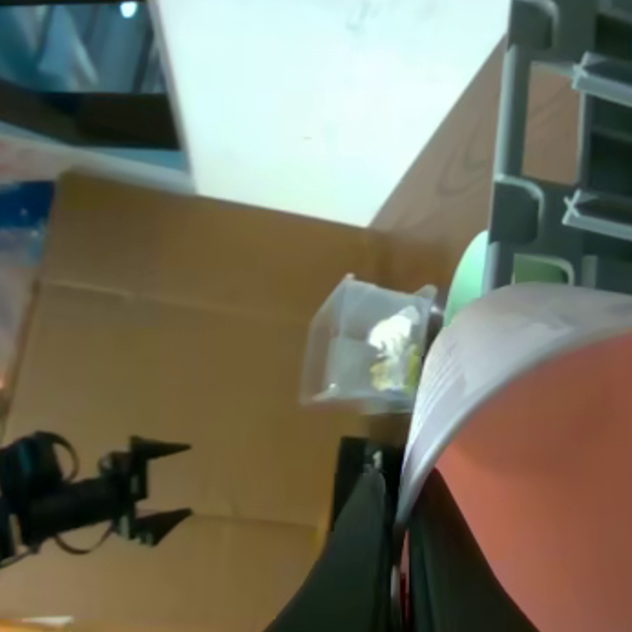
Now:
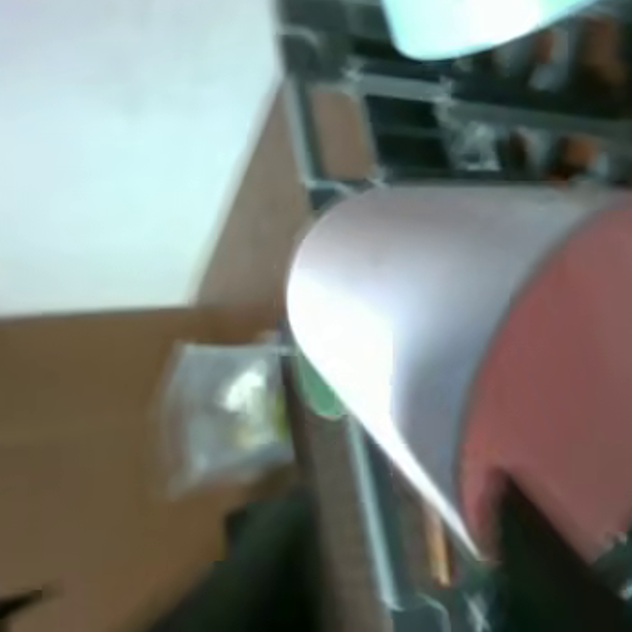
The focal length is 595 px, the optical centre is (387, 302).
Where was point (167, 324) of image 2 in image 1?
[343, 240]
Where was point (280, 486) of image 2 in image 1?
[397, 433]
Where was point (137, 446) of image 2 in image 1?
[289, 344]
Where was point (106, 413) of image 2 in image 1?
[271, 307]
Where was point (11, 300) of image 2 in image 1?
[219, 185]
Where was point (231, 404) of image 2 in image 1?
[373, 340]
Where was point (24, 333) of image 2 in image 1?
[223, 215]
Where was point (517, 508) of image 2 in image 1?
on the gripper
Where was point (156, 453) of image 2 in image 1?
[302, 356]
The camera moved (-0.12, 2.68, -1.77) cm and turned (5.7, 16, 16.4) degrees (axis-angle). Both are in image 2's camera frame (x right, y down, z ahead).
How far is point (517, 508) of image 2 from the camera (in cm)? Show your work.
In image 1: it moves with the camera, so can't triangulate
Depth by eye ≈ 8.3 cm
